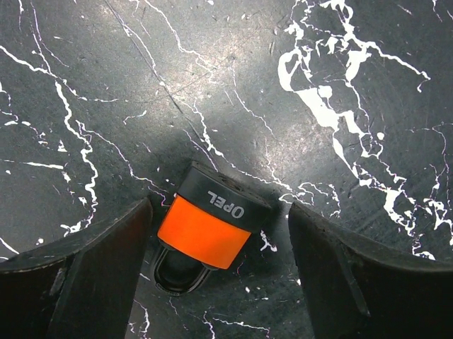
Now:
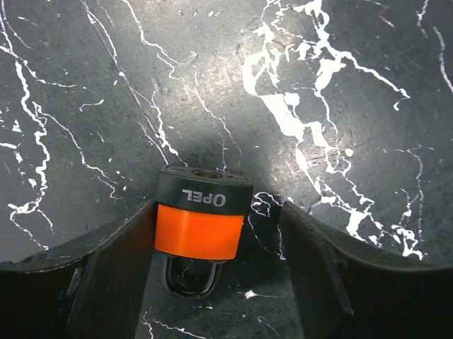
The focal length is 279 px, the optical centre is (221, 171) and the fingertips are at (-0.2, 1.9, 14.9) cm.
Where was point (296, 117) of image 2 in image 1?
[330, 108]
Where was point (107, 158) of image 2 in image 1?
[156, 168]
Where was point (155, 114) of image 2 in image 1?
[198, 119]
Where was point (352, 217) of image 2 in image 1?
[388, 196]
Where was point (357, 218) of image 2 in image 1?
[392, 196]
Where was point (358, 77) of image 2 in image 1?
[383, 64]
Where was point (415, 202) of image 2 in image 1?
[442, 175]
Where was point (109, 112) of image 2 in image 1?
[153, 122]
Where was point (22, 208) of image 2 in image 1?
[74, 227]
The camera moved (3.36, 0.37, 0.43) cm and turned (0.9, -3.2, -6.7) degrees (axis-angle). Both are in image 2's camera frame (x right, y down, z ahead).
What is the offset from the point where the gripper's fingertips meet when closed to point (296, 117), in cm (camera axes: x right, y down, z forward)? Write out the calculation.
Match in image 1: (330, 108)
Lens distortion: small
With the camera's turn undone = (330, 108) rotated by (-0.9, 3.2, 6.7) degrees = (355, 125)
Disparity in x = 355 - 296 = 59 px
Pixels from centre = 355 - 221 = 134 px
Depth = (focal length * move right - pixels from centre * move ahead) / disparity = (279 * 3.36 - 134 * 0.43) / 59 = (937.44 - 57.62) / 59 = 879.82 / 59 = 14.9 cm
Right of the camera = (x - centre x) * depth / focal length = (296 - 221) * 14.9 / 279 = 4.0 cm
Down from the camera = (y - centre y) * depth / focal length = (117 - 171) * 14.9 / 279 = -2.9 cm
Offset = (right, down, depth) - fingertips = (4.0, -2.9, 14.9) - (-0.2, 1.9, 14.9) = (4.2, -4.8, 0.0) cm
Would the fingertips close on that exact spot? no
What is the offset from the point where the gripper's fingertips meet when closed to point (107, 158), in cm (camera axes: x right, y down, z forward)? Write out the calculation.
Match in image 1: (156, 168)
Lens distortion: small
With the camera's turn undone = (156, 168) rotated by (-0.9, 3.2, 6.7) degrees = (173, 166)
Disparity in x = 173 - 107 = 66 px
Pixels from centre = 173 - 221 = -48 px
Depth = (focal length * move right - pixels from centre * move ahead) / disparity = (279 * 3.36 - (-48) * 0.43) / 66 = (937.44 - (-20.64)) / 66 = 958.08 / 66 = 14.5 cm
Right of the camera = (x - centre x) * depth / focal length = (107 - 221) * 14.5 / 279 = -5.9 cm
Down from the camera = (y - centre y) * depth / focal length = (158 - 171) * 14.5 / 279 = -0.7 cm
Offset = (right, down, depth) - fingertips = (-5.9, -0.7, 14.5) - (-0.2, 1.9, 14.9) = (-5.7, -2.6, -0.4) cm
Would the fingertips close on that exact spot? no
